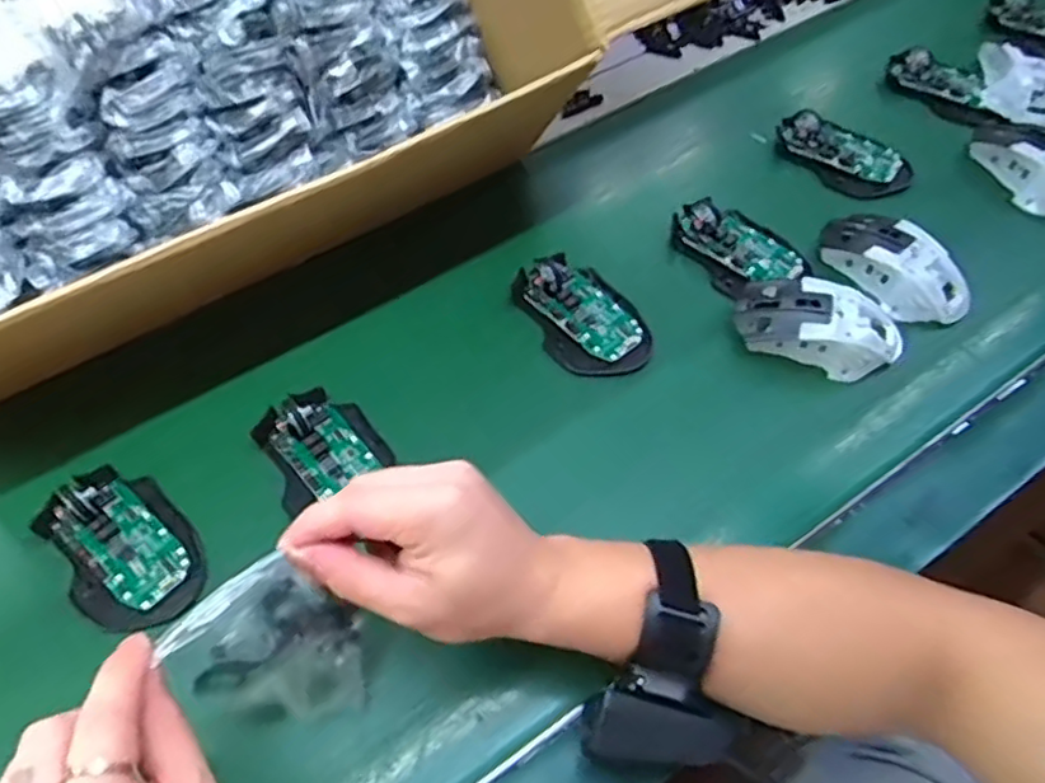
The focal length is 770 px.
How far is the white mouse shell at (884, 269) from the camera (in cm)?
58.1
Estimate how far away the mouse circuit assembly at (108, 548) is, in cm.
47.3
